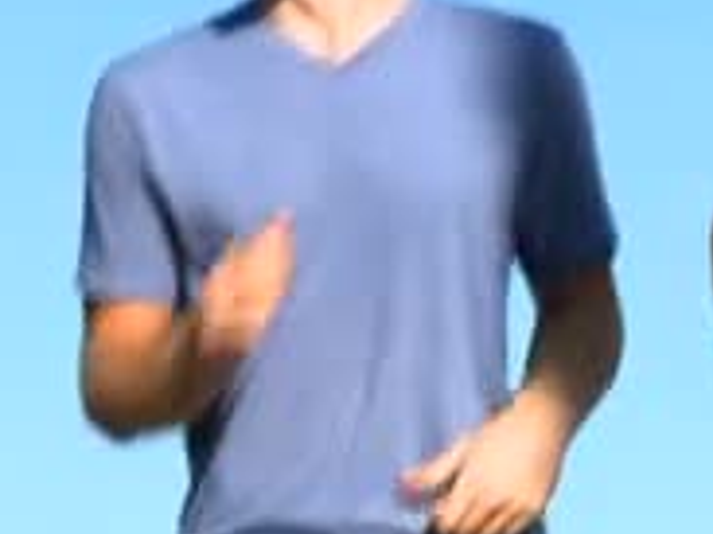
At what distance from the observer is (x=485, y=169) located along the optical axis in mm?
7893

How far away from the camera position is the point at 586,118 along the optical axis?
26.4ft

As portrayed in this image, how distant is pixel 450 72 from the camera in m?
7.97

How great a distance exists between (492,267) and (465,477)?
38 centimetres

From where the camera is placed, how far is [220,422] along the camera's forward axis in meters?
7.83

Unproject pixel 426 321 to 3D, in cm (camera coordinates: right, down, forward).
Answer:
(10, 8, 779)

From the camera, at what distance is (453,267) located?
308 inches

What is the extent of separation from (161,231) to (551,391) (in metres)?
0.63

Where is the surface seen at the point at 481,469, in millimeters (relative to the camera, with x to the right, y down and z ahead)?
(179, 291, 7653)

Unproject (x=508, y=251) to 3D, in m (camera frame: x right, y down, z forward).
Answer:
(0.23, -0.02, 7.92)

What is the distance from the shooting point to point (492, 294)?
787cm

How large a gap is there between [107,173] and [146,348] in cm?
33

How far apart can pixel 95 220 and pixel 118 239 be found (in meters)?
0.07

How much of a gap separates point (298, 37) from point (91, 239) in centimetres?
44

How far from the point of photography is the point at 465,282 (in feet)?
25.7

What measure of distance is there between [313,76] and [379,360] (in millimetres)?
476

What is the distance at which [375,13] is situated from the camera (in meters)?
8.04

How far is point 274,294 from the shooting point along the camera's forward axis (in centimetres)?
763
